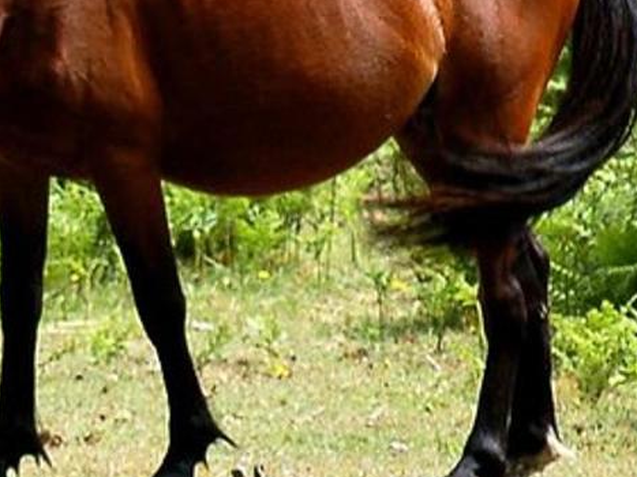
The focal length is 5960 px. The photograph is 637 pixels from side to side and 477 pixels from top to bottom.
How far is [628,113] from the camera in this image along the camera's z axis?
68.7 feet

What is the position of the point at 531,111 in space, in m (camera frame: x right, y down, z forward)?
(0.74, -0.44, 20.71)

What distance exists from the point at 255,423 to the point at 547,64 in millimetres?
3848

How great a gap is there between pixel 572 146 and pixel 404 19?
0.83 metres

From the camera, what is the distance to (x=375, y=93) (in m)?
20.1

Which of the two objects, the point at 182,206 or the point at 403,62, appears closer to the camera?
the point at 403,62

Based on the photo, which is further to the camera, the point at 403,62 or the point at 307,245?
the point at 307,245

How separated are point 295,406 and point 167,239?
5017 millimetres

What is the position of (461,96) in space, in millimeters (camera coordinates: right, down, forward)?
(490, -488, 20426)

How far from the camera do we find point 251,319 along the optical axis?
93.6 ft

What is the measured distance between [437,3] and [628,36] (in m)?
1.06

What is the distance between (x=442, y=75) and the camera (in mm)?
20409

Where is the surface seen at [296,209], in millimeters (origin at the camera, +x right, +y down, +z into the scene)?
(-115, -155, 31398)

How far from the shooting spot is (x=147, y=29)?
19.8m

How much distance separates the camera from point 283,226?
3090 centimetres

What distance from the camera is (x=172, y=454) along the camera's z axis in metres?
19.9

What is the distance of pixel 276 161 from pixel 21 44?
1287 millimetres

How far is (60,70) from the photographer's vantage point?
19344 millimetres

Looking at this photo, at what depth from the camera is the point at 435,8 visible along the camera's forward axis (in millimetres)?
20283

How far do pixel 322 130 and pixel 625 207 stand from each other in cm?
763
